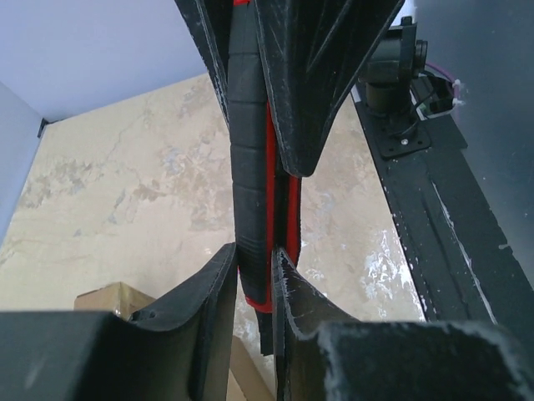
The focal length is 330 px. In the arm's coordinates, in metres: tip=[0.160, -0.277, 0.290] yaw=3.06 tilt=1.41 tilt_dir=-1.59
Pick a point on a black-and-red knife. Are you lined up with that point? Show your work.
Black-and-red knife: at (249, 166)
Where the gripper would land, going straight down: (254, 256)
Offset right in the picture ~ 0.012 m
Offset up in the picture ~ 0.019 m
Picture right, in the arm's axes = (cos(yaw), sin(yaw)) = (cos(3.06), sin(3.06)) = (-0.997, 0.082)
Picture up, in the arm's axes = (-sin(yaw), cos(yaw)) = (-0.082, -0.997)
Move = offset right * picture right + offset up * picture up = 0.012 * (-0.997, 0.082) + 0.019 * (-0.082, -0.997) = (-0.014, -0.018) m
New position = tip + move = (0.160, -0.277) + (-0.014, -0.018) = (0.146, -0.295) m
Length of the move = sqrt((-0.014)**2 + (-0.018)**2) = 0.023 m
Lined up (within 0.02 m)? 0.023 >= 0.02, so no
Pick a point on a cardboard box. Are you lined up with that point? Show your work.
Cardboard box: at (108, 301)
Where the gripper would land, going straight down: (254, 256)
Offset right in the picture ~ -0.240 m
Offset up in the picture ~ 0.044 m (measured parallel to the ground, though from here the point appears below the landing spot)
Picture right, in the arm's axes = (cos(yaw), sin(yaw)) = (cos(3.06), sin(3.06)) = (-0.997, 0.082)
Picture up, in the arm's axes = (-sin(yaw), cos(yaw)) = (-0.082, -0.997)
Move = offset right * picture right + offset up * picture up = -0.240 * (-0.997, 0.082) + 0.044 * (-0.082, -0.997) = (0.236, -0.064) m
New position = tip + move = (0.160, -0.277) + (0.236, -0.064) = (0.396, -0.341) m
Length of the move = sqrt(0.236**2 + (-0.064)**2) = 0.245 m
Lined up (within 0.02 m)? 0.245 >= 0.02, so no
